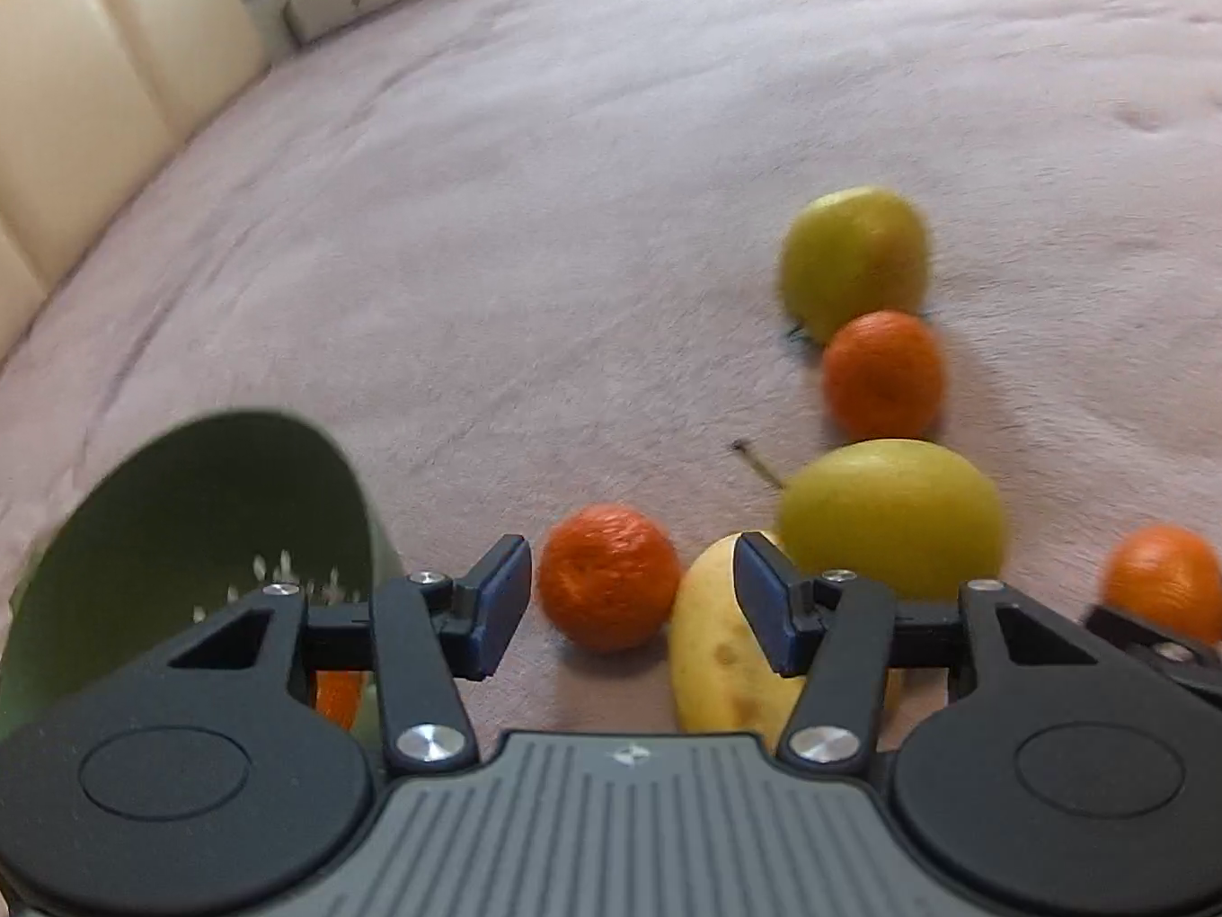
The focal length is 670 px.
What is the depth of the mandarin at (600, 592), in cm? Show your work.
Actual size ~ 4.7 cm
Endpoints: (575, 647), (638, 511)
Size in pixels = sqrt((638 - 575)**2 + (647 - 511)**2) = 150 px
Distance from the camera = focal length * actual size / size in pixels = 670 * 4.7 / 150 = 21.0 cm
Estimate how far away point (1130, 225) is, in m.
0.257
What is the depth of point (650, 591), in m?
0.193
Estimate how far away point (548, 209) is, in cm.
40.8
